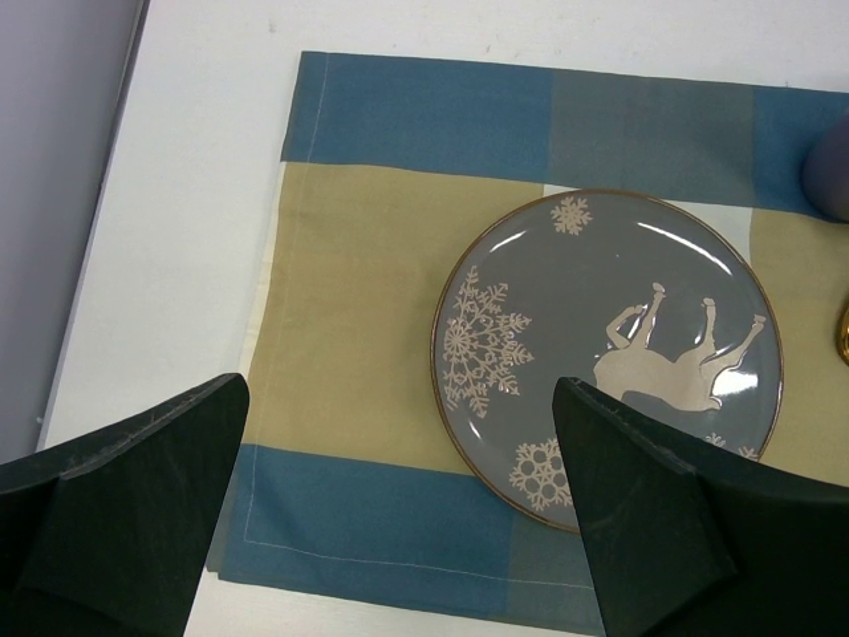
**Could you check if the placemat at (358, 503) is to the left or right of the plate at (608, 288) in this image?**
left

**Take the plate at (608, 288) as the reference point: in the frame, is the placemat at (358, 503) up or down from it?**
down

